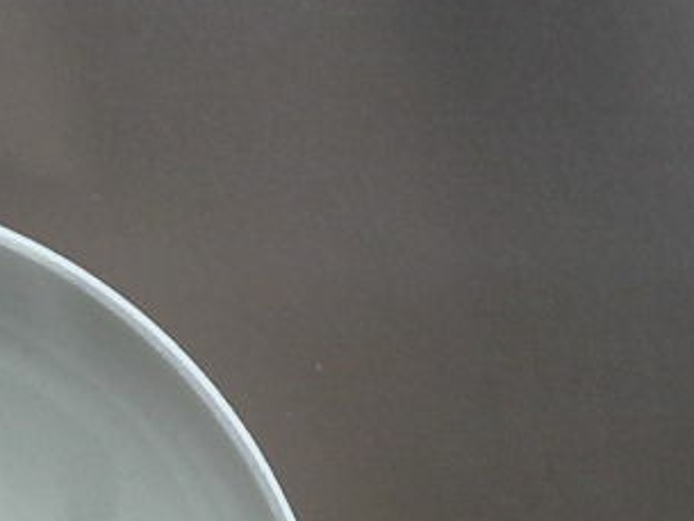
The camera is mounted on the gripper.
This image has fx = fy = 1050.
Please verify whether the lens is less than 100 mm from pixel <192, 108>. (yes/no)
no
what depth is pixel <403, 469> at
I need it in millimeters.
217 mm
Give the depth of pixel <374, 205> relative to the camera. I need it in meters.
0.217 m
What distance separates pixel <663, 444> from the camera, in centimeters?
21.8 cm
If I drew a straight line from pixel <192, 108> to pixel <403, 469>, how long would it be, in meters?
0.086 m
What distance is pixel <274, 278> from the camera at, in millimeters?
216 mm
